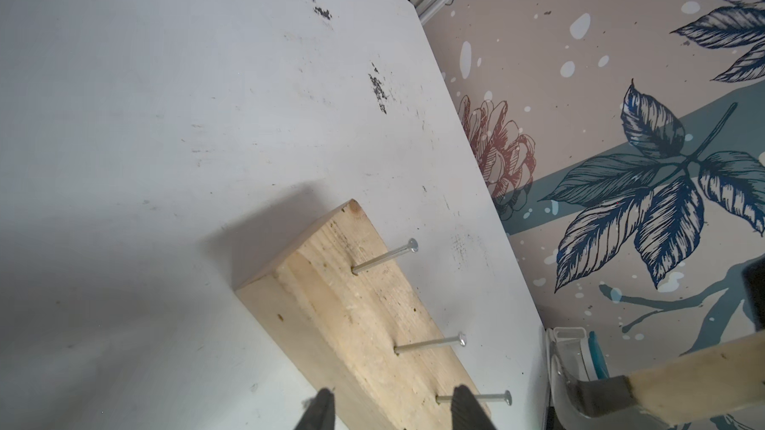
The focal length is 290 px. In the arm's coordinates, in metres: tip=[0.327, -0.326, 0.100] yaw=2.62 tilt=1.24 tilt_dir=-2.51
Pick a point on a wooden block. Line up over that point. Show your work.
Wooden block: pixel (336, 317)
Going straight down, the gripper lands at: (261, 411)
Error right in the picture ~ 0.009 m
Error up in the picture ~ 0.037 m
Picture right, in the arm's axes = (cos(yaw), sin(yaw)) = (cos(2.62), sin(2.62)) = (-0.867, 0.498)
Picture up, in the arm's axes = (-sin(yaw), cos(yaw)) = (-0.498, -0.867)
Move = error right * picture right + error up * picture up = 0.009 * (-0.867, 0.498) + 0.037 * (-0.498, -0.867) = (-0.026, -0.028) m
Goal = tip + move = (0.327, -0.326) + (-0.026, -0.028) = (0.301, -0.354) m
Length of the move = sqrt((-0.026)**2 + (-0.028)**2) = 0.038 m
Lined up already (within 0.02 m)? 0.038 >= 0.02, so no
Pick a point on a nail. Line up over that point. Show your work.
Nail: pixel (381, 259)
Going straight down, the gripper lands at: (261, 411)
Error right in the picture ~ 0.016 m
Error up in the picture ~ 0.065 m
Picture right, in the arm's axes = (cos(yaw), sin(yaw)) = (cos(2.62), sin(2.62)) = (-0.867, 0.498)
Picture up, in the arm's axes = (-sin(yaw), cos(yaw)) = (-0.498, -0.867)
Move = error right * picture right + error up * picture up = 0.016 * (-0.867, 0.498) + 0.065 * (-0.498, -0.867) = (-0.046, -0.048) m
Goal = tip + move = (0.327, -0.326) + (-0.046, -0.048) = (0.281, -0.374) m
Length of the move = sqrt((-0.046)**2 + (-0.048)**2) = 0.066 m
Lined up already (within 0.02 m)? 0.066 >= 0.02, so no
